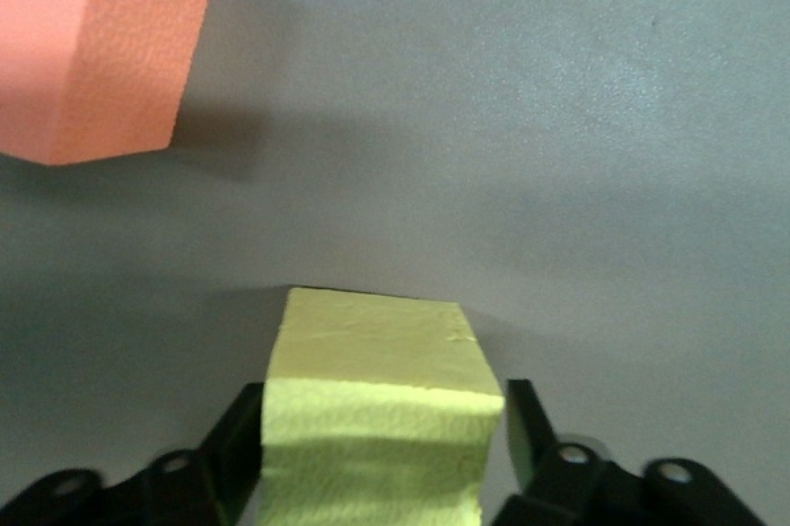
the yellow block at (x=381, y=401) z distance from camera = 12 centimetres
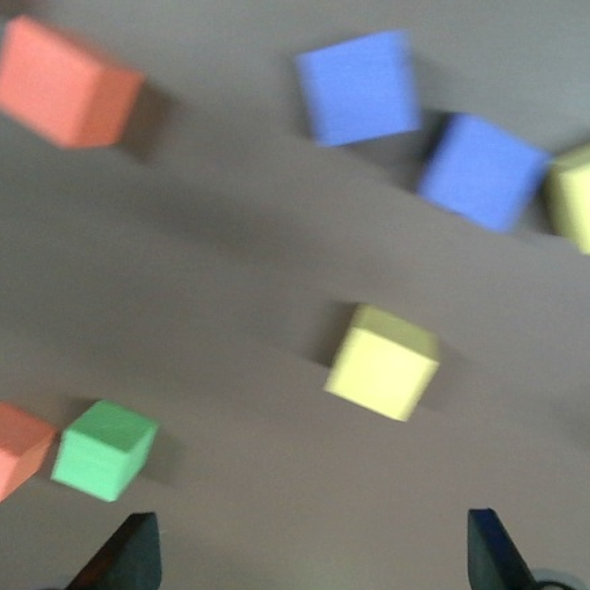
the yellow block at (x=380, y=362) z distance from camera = 40 centimetres
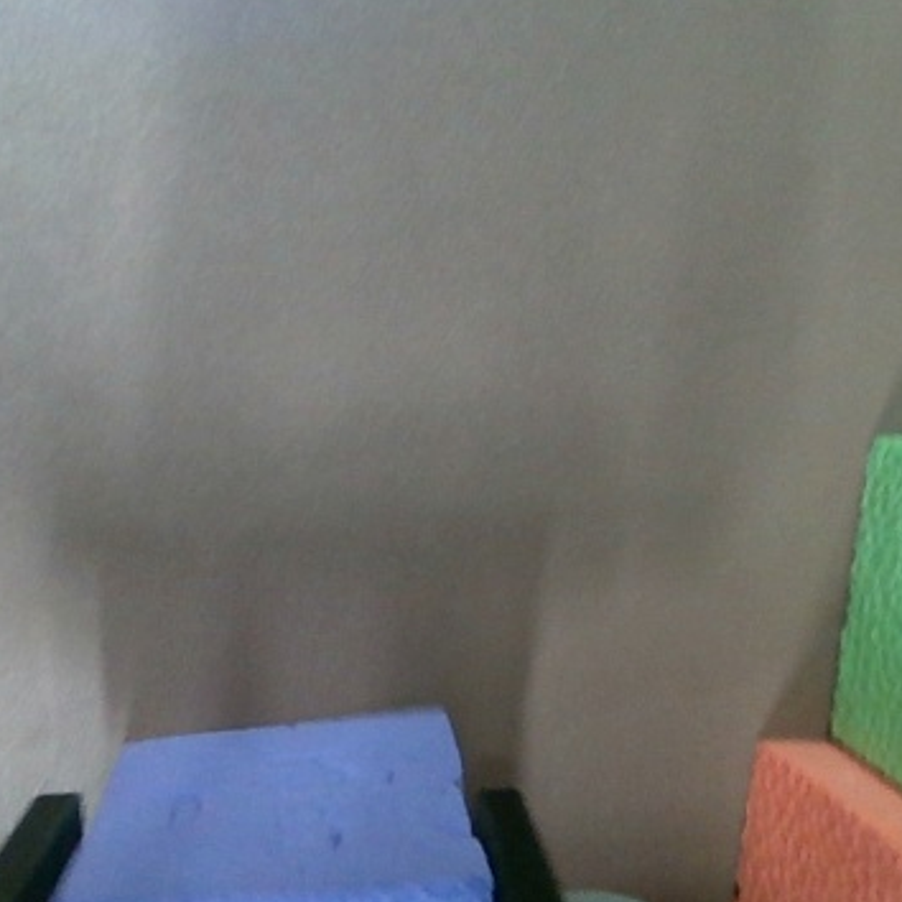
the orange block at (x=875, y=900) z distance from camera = 16 centimetres
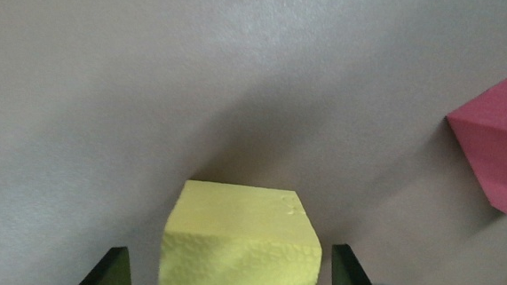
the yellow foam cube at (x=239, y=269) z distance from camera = 12 centimetres
